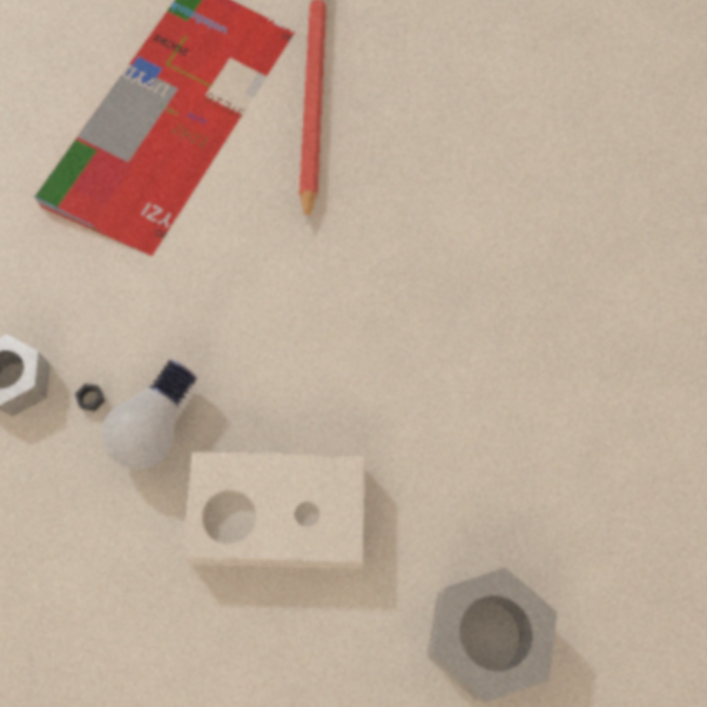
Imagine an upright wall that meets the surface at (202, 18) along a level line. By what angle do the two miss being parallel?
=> Roughly 82°
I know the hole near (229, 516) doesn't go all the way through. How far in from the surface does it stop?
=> Roughly 7 mm
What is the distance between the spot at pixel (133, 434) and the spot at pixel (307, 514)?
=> Roughly 69 mm
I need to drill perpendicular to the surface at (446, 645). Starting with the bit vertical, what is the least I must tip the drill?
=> Roughly 1°
